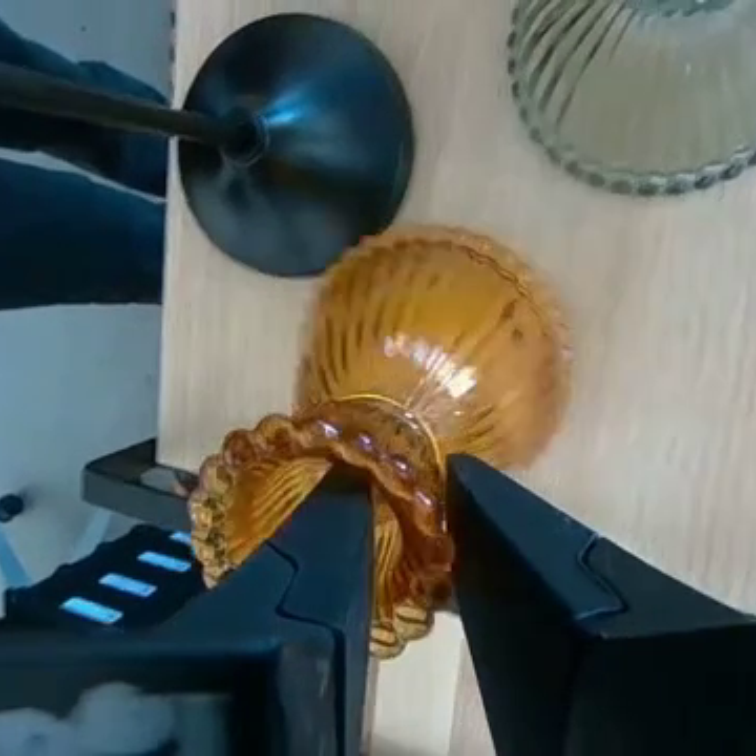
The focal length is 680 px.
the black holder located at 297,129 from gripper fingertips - 9.4 centimetres.
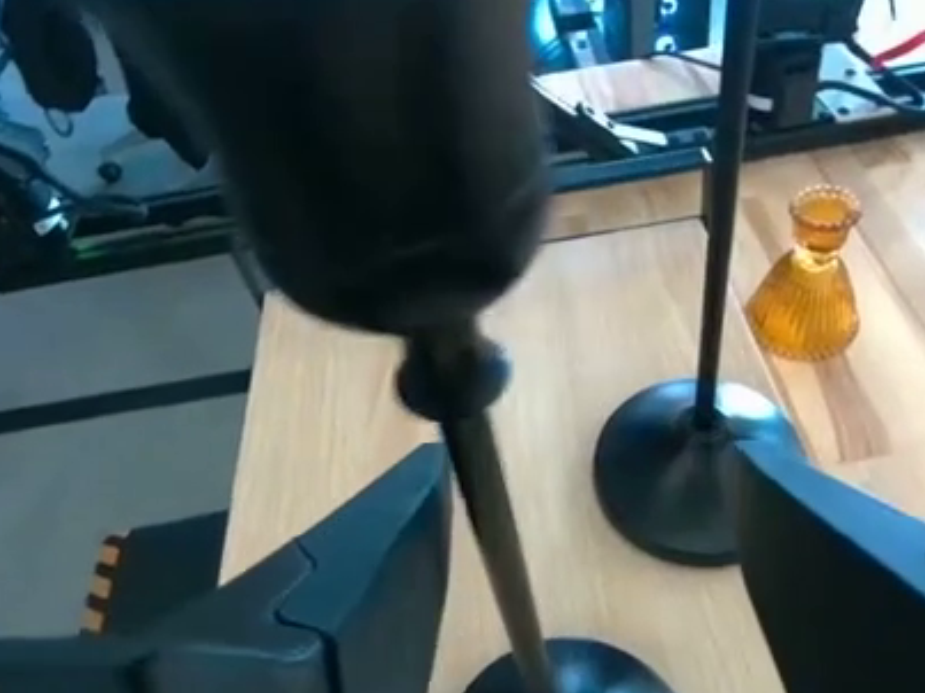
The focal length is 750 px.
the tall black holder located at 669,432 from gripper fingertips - 12.8 centimetres.
